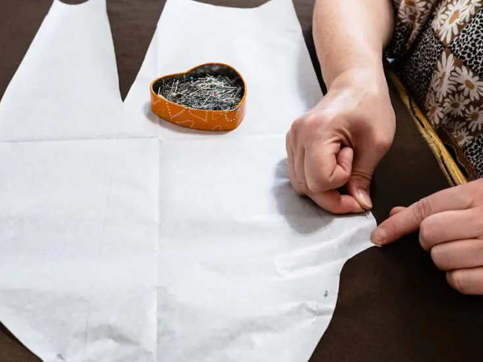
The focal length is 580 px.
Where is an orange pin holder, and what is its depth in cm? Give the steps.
Pixel: (197, 113)
Edge pixels: (151, 101), (245, 103)
Size in pixels = √((245 - 151)² + (103 - 101)²) = 94 px
True size ≈ 8.9 cm
Distance = focal length × true size / size in pixels = 580 × 8.9 / 94 = 54.9 cm
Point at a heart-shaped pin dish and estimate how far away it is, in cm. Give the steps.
Pixel: (201, 98)
Edge pixels: (151, 98), (245, 98)
Size in pixels = 245 - 151 = 94 px
True size ≈ 9.1 cm
Distance = focal length × true size / size in pixels = 580 × 9.1 / 94 = 56.1 cm
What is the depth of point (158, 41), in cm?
61.9
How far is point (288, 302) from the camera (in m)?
0.434
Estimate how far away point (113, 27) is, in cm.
62.8
